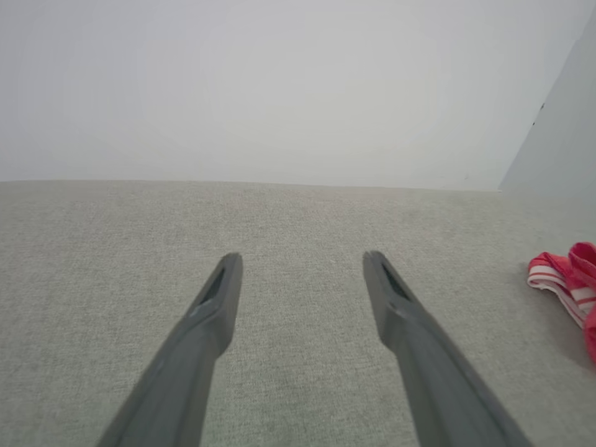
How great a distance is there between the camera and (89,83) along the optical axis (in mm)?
437

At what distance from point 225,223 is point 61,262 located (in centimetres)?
13.3

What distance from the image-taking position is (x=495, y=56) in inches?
21.48

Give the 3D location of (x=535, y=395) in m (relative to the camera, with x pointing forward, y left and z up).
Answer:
(0.186, -0.150, -0.109)

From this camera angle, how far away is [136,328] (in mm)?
197

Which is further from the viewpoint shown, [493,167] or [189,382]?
[493,167]

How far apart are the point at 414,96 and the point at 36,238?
0.594 meters

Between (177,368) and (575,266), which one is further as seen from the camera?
(575,266)

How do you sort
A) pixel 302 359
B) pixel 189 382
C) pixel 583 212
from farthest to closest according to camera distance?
pixel 583 212 → pixel 302 359 → pixel 189 382

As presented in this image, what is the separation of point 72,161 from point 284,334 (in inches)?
19.29

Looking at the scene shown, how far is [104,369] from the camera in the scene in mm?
175

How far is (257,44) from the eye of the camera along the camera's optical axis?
1.489 feet

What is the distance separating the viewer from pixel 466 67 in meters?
0.548

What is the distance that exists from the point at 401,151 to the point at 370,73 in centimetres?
17.7

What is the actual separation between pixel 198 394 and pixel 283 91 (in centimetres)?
50.9

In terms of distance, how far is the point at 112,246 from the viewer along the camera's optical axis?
10.27 inches

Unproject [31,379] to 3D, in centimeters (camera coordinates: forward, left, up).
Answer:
(16.6, 14.6, -8.6)

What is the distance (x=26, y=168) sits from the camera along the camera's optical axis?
0.481 metres

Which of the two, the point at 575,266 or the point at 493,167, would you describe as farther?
the point at 493,167

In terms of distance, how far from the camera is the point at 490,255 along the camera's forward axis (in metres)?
0.300

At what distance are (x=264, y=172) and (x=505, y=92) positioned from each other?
52.3 centimetres

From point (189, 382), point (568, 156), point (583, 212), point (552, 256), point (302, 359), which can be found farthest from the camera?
point (568, 156)

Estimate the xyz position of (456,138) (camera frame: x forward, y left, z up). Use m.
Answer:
(0.637, -0.342, 0.185)
